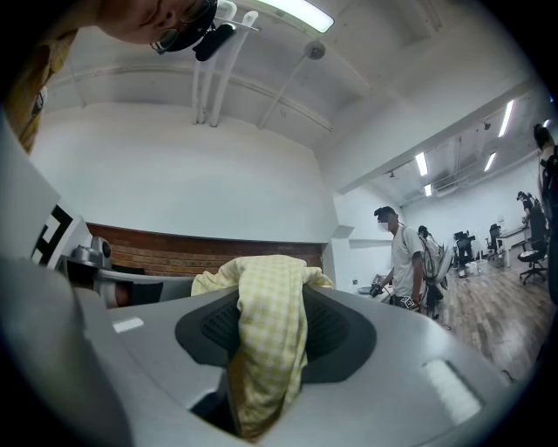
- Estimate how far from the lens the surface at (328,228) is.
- It's 1713 mm away.
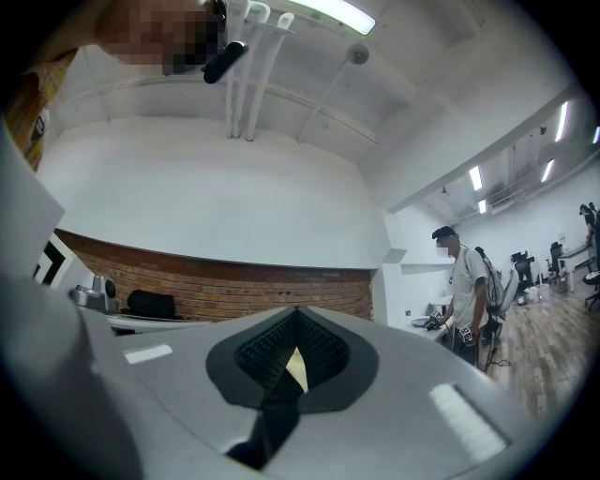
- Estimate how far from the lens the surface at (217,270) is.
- It's 1027 mm away.
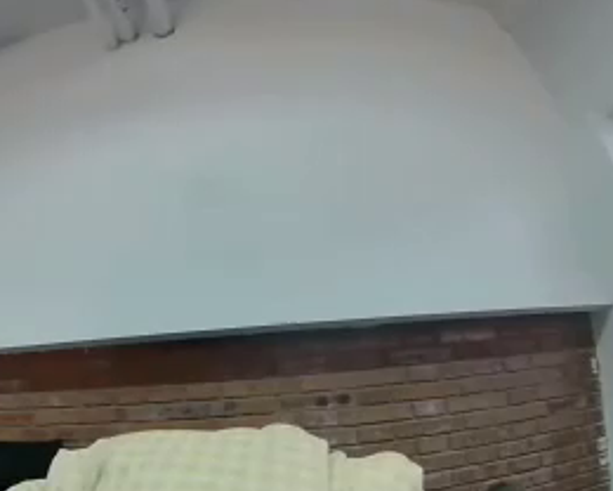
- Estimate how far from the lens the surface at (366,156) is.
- It's 1273 mm away.
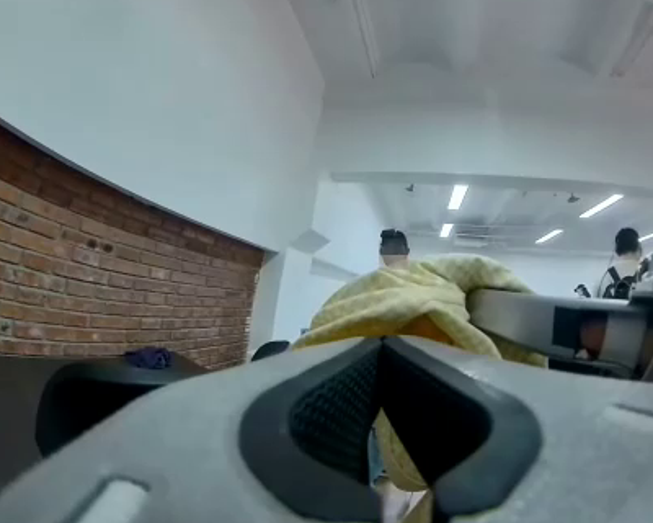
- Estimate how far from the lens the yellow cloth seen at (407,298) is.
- It's 121 mm away.
